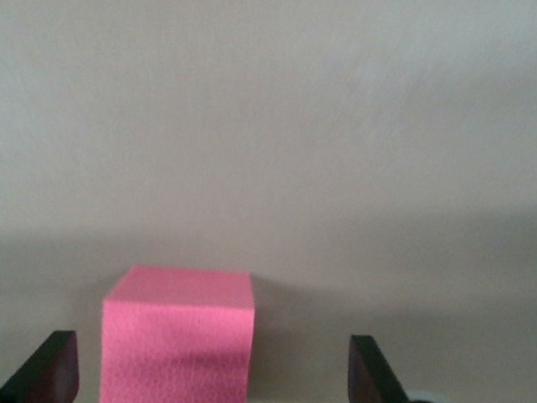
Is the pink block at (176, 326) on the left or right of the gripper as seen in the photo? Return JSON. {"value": "left"}
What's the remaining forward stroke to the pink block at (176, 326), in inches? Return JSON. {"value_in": 0.5}
